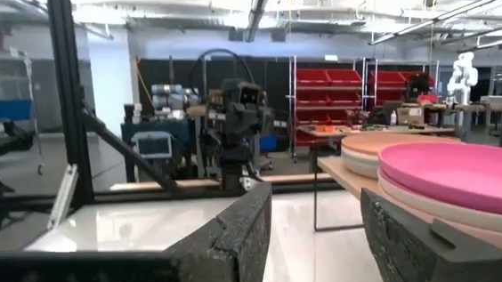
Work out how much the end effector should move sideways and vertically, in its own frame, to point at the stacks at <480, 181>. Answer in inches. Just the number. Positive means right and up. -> [8.0, -3.7]
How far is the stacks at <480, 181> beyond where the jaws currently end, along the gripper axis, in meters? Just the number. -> 0.180
